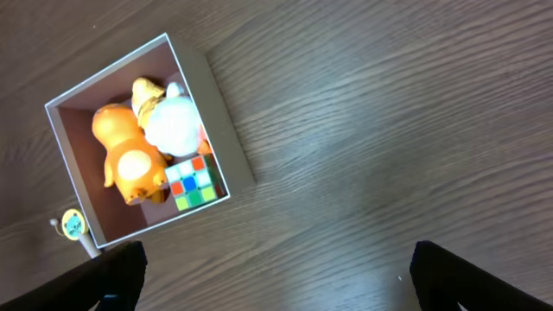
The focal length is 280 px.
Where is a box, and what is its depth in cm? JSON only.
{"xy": [166, 61], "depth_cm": 36.1}
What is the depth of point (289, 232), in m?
0.377
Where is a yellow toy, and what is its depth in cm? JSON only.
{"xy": [135, 164], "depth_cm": 35.4}
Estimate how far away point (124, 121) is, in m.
0.370
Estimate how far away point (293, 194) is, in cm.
37.3
